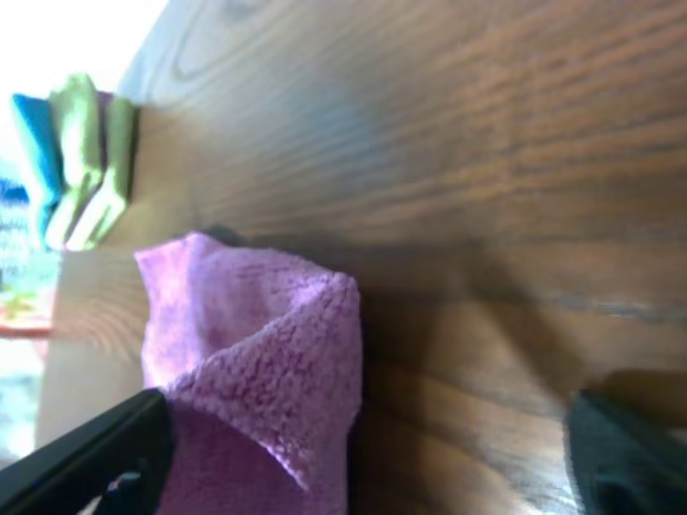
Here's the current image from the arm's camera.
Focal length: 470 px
closer to camera: the spot at pixel (528, 196) or the spot at pixel (654, 303)? -> spot at pixel (654, 303)
What's the distance from my viewpoint to the spot at pixel (358, 379), in metres? -> 0.139
Depth reading at the spot at pixel (368, 334), in metres? -> 0.153
the depth at the spot at pixel (596, 173), in metres? -> 0.100
camera to the spot at pixel (171, 225) distance pls
I need it in metres. -> 0.344
The spot at pixel (368, 334) from the spot at pixel (528, 196), distance, in metres? -> 0.068
Roughly how far is the spot at pixel (596, 173) from the spot at pixel (654, 303) in the actual scene, in metres? -> 0.031
